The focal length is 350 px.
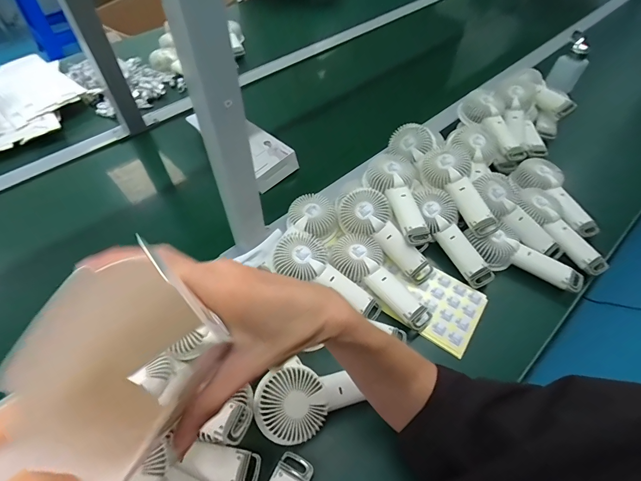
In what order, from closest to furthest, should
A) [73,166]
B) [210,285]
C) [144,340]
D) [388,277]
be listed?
[144,340] < [210,285] < [388,277] < [73,166]

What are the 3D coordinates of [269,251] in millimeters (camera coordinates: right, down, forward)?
(-83, 18, 568)

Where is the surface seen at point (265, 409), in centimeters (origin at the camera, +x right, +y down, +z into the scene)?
(-6.5, 19.9, 41.0)

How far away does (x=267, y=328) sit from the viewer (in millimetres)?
229

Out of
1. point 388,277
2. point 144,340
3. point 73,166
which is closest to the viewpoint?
point 144,340

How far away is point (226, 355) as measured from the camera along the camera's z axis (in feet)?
0.715

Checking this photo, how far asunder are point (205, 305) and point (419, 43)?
1.655 m

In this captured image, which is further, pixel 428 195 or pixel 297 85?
pixel 297 85

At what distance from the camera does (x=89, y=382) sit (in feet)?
0.542

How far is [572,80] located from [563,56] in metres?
0.057

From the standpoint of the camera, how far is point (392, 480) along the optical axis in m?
0.459

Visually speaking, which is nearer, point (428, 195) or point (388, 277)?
point (388, 277)

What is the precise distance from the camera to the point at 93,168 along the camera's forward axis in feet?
5.020

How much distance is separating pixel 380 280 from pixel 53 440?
43.0 centimetres

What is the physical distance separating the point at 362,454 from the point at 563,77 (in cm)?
90.4

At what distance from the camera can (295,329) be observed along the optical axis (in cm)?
23.8

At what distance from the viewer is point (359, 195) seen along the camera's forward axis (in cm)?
59.1

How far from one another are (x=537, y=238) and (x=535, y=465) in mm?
421

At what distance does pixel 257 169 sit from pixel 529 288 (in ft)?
1.647

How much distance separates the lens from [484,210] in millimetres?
560

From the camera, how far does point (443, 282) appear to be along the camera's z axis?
21.90 inches

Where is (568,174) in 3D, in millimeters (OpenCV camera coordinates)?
(1222, -325, 1716)

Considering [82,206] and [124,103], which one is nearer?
[124,103]
